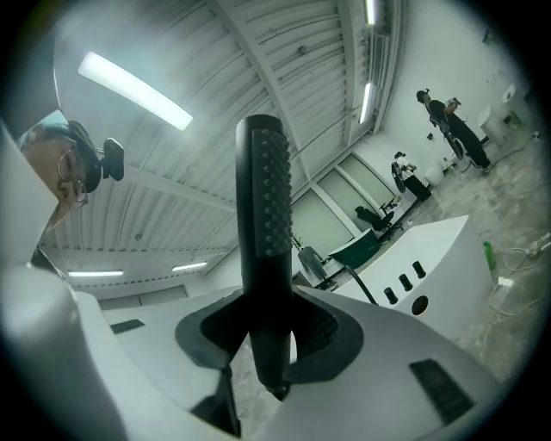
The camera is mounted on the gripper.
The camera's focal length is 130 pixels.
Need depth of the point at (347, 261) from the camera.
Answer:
The camera is 106.7 inches from the point at (347, 261).
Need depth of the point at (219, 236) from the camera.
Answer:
The camera is 143.0 inches from the point at (219, 236).
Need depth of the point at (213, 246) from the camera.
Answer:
The camera is 153.5 inches from the point at (213, 246).
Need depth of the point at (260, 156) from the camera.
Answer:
The camera is 2.6 inches from the point at (260, 156).
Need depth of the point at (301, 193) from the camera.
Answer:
The camera is 157.2 inches from the point at (301, 193).
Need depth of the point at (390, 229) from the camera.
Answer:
The camera is 104.2 inches from the point at (390, 229).
